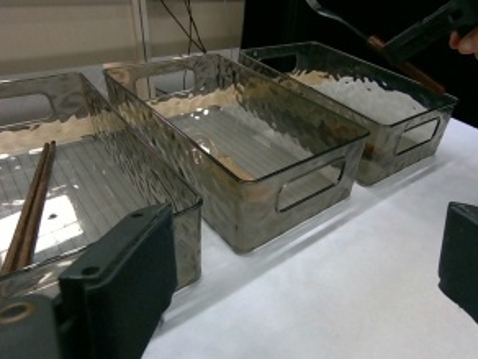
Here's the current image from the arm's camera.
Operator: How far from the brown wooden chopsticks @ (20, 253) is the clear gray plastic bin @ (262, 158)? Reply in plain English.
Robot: The Euclidean distance from the clear gray plastic bin @ (262, 158) to the brown wooden chopsticks @ (20, 253) measures 248 mm.
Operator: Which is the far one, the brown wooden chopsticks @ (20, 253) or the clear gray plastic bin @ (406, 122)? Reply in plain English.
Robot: Of the brown wooden chopsticks @ (20, 253) and the clear gray plastic bin @ (406, 122), the one sitting further away is the clear gray plastic bin.
